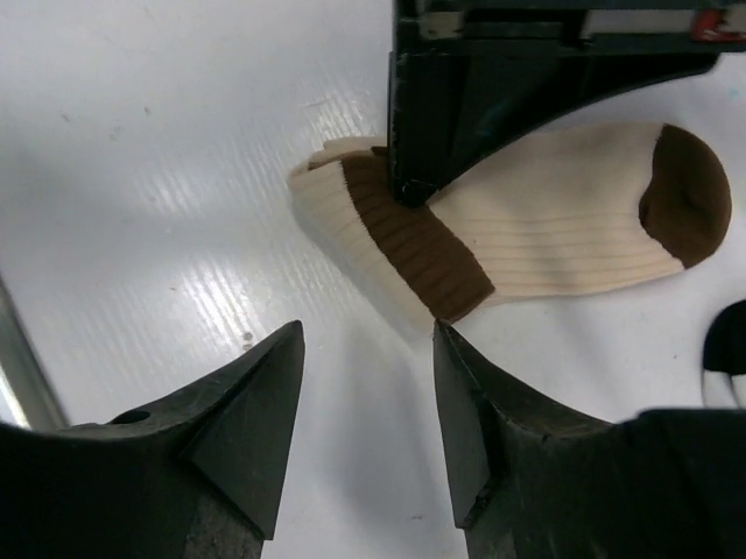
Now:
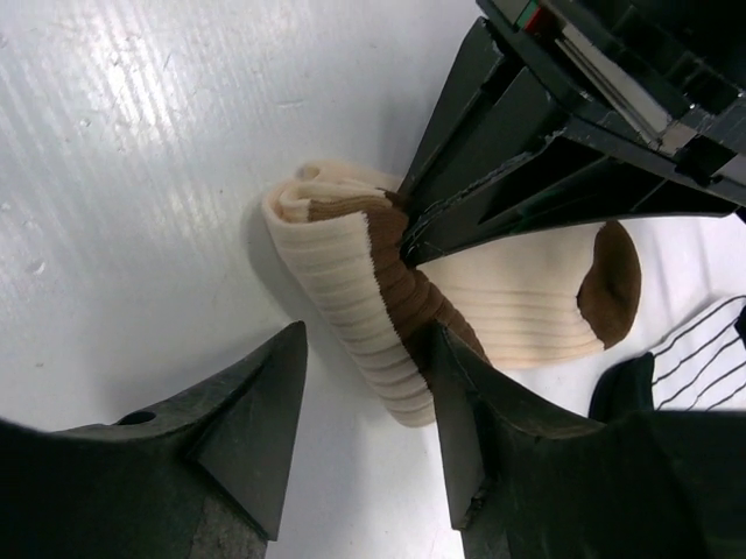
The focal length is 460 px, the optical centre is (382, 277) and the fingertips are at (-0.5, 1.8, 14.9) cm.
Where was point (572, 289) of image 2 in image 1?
[624, 206]
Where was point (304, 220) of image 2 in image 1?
[302, 174]
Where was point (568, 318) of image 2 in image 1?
[622, 237]
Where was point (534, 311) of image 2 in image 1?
[576, 235]
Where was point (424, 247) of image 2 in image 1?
[415, 184]
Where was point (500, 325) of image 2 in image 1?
[535, 253]
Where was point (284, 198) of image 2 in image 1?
[301, 164]
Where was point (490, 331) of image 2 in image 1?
[522, 259]
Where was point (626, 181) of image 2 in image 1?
[564, 71]
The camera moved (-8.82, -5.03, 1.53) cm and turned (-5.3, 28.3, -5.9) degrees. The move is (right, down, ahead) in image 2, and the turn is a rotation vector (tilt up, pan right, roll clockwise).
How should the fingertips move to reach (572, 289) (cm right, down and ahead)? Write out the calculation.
In image 1: (624, 206)
Lens distortion: small
With the camera's turn undone = (624, 206) rotated by (5.3, -28.3, 5.9) degrees = (387, 184)
Disparity in x = 387 − 572 = -185 px
Pixels from centre = 387 − 382 = 5 px
Depth = (focal length × move right − pixels from centre × move ahead) ÷ disparity = (460 × (-8.82) − 5 × 1.53) ÷ (-185) = (-4057.2 − 7.65) ÷ (-185) = -4064.85 ÷ (-185) = 22.0 cm
Right of the camera = (x − centre x) × depth ÷ focal length = (572 − 382) × 22.0 ÷ 460 = 9.1 cm
Down from the camera = (y − centre y) × depth ÷ focal length = (289 − 277) × 22.0 ÷ 460 = 0.6 cm
From the fingertips = (right, down, depth) − fingertips = (9.1, 0.6, 22.0) − (-0.5, 1.8, 14.9) = (9.6, -1.2, 7.1) cm
Between the fingers? no
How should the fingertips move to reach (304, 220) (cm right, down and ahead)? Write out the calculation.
In image 1: (302, 174)
Lens distortion: small
With the camera's turn undone = (302, 174) rotated by (5.3, -28.3, 5.9) degrees = (32, 71)
Disparity in x = 32 − 304 = -272 px
Pixels from centre = 32 − 382 = -350 px
Depth = (focal length × move right − pixels from centre × move ahead) ÷ disparity = (460 × (-8.82) − (-350) × 1.53) ÷ (-272) = (-4057.2 − (-535.5)) ÷ (-272) = -3521.7 ÷ (-272) = 12.9 cm
Right of the camera = (x − centre x) × depth ÷ focal length = (304 − 382) × 12.9 ÷ 460 = -2.2 cm
Down from the camera = (y − centre y) × depth ÷ focal length = (220 − 277) × 12.9 ÷ 460 = -1.6 cm
From the fingertips = (right, down, depth) − fingertips = (-2.2, -1.6, 12.9) − (-0.5, 1.8, 14.9) = (-1.7, -3.4, -2.0) cm
Between the fingers? no
